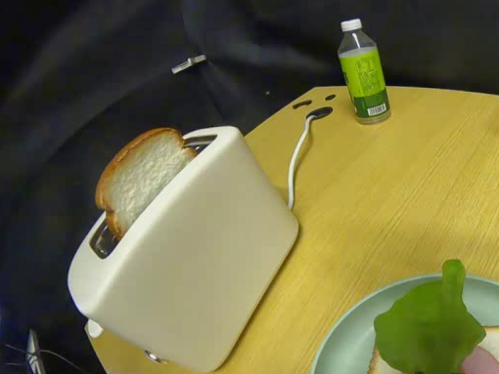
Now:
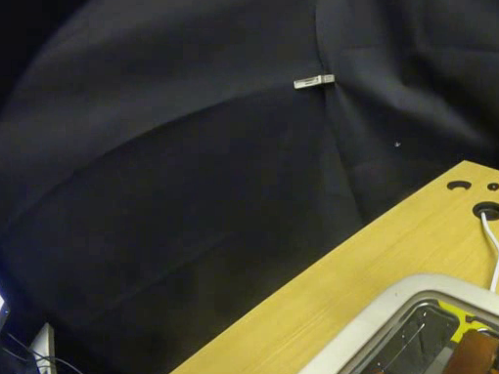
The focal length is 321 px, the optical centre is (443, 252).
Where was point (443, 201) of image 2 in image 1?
[287, 119]
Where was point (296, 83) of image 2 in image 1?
[174, 69]
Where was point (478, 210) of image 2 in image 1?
[310, 116]
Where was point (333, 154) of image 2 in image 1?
[216, 114]
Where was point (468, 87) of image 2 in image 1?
[300, 30]
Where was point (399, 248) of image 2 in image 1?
hidden
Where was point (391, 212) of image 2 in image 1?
[249, 138]
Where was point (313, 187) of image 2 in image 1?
hidden
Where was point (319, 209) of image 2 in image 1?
hidden
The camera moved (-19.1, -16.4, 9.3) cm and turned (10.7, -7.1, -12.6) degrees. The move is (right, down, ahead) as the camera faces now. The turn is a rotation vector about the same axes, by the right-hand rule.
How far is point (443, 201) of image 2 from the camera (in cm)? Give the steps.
Match in image 1: (287, 119)
Lens distortion: too large to triangulate
Estimated depth ~ 57.9 cm
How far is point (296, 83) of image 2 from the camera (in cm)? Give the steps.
Match in image 1: (174, 69)
Lens distortion: too large to triangulate
Estimated depth ~ 57.0 cm
